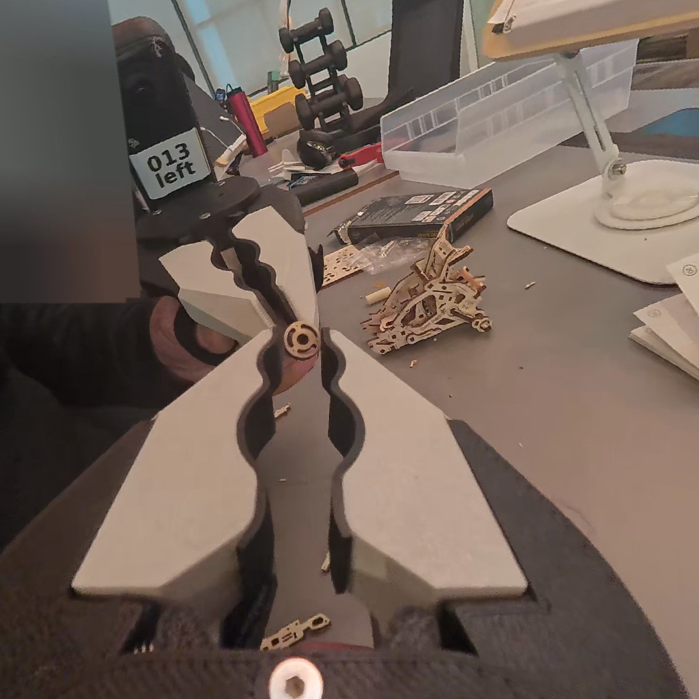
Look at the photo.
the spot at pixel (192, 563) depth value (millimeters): 62
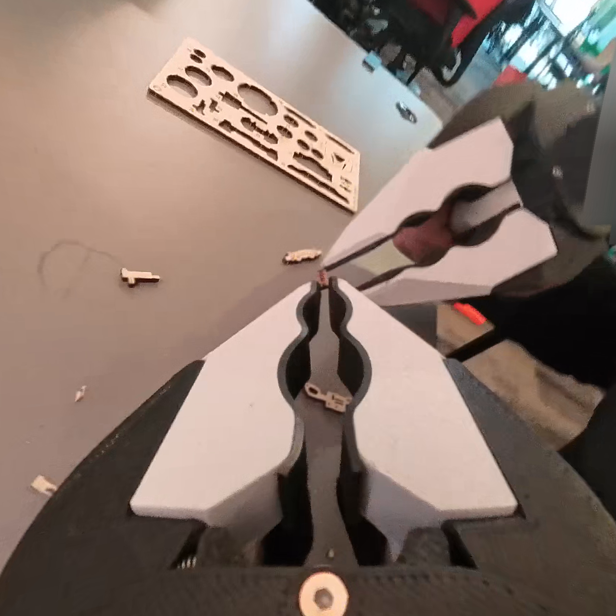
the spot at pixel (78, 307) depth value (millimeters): 174
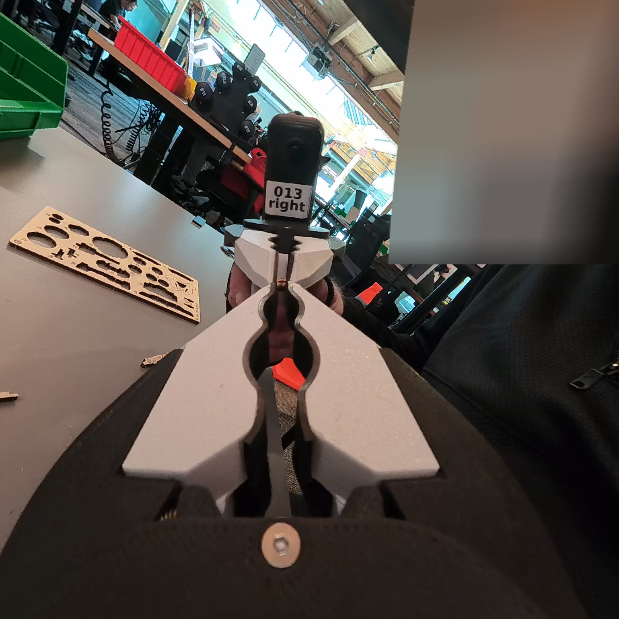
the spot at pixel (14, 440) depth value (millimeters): 145
